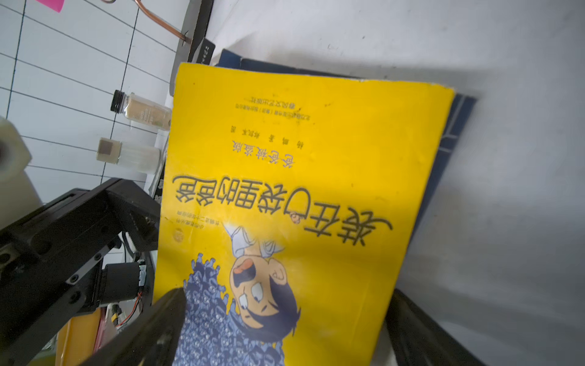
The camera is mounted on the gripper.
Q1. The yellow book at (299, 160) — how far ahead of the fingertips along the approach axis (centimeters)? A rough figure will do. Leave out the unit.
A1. 3

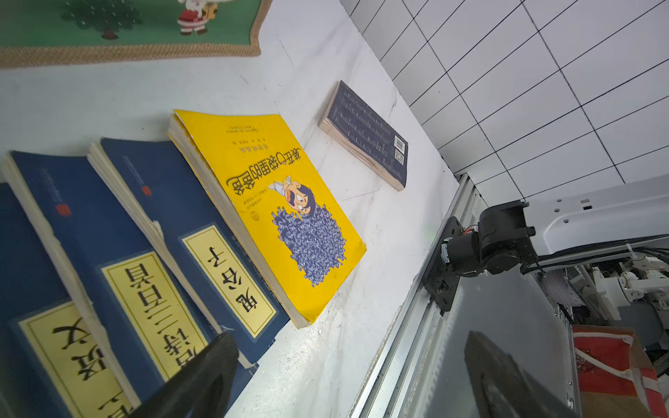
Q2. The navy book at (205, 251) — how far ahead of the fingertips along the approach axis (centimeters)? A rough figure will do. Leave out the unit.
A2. 9

